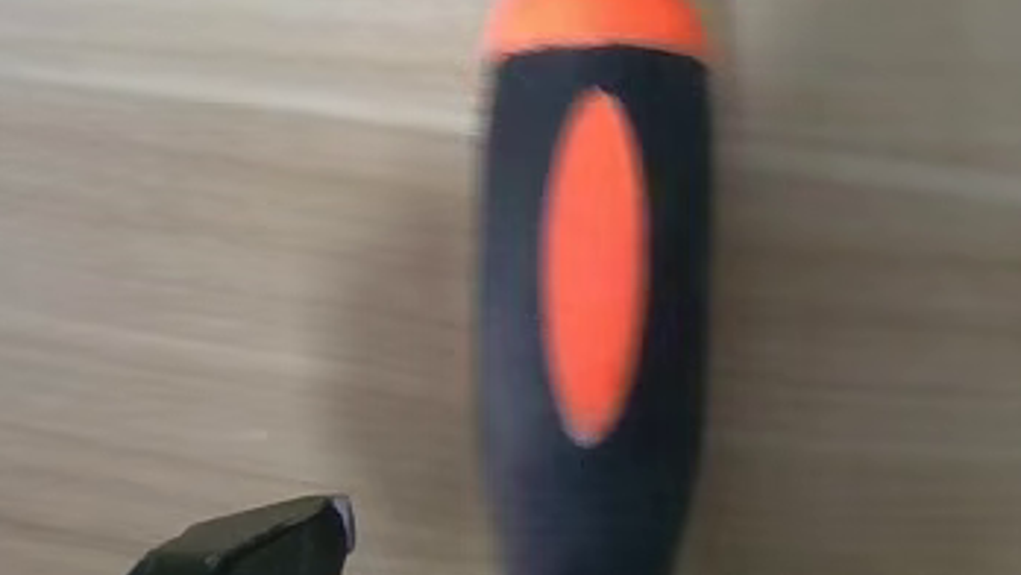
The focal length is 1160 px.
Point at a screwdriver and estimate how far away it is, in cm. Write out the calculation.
Location: (599, 136)
Edge pixels: (489, 480), (691, 485)
Apparent span = √((691 − 489)² + (485 − 480)²) = 202 px
Actual span ≈ 2.2 cm
Distance = focal length × actual span ÷ apparent span = 1160 × 2.2 ÷ 202 = 12.6 cm
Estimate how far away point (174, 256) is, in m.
0.143
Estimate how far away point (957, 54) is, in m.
0.141
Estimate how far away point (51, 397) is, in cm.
14.2
